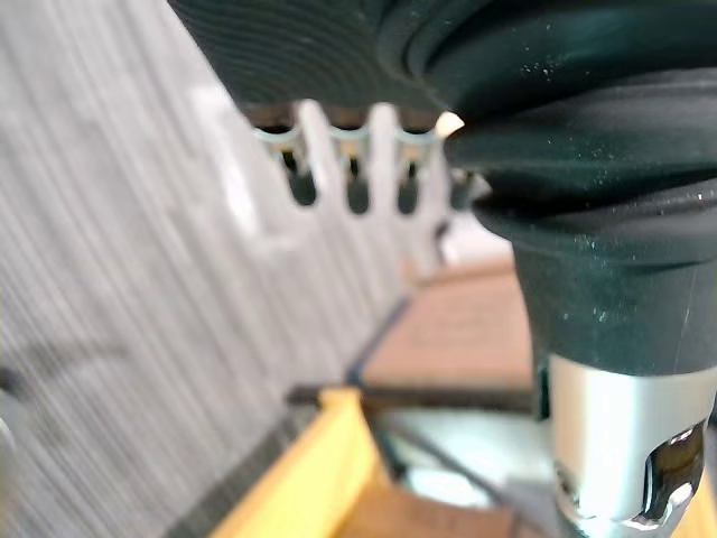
The point at 598,386 from the point at 44,152, distance in centimetres? A rough figure will do.
71
which of the point at 326,95 and the point at 44,152 does the camera see from farther away
point at 44,152
What is the depth value of the point at 224,404 in centimetres? A rough figure will do.
66
Which has the larger depth value, the point at 70,240 or the point at 26,418?
point at 70,240
Find which of the point at 598,386 and the point at 20,406 lies farther from the camera.
point at 20,406
If you measured straight from the point at 70,240 to the point at 326,95 with a ruler, what would you get in centimetres? A rough figure will do.
61
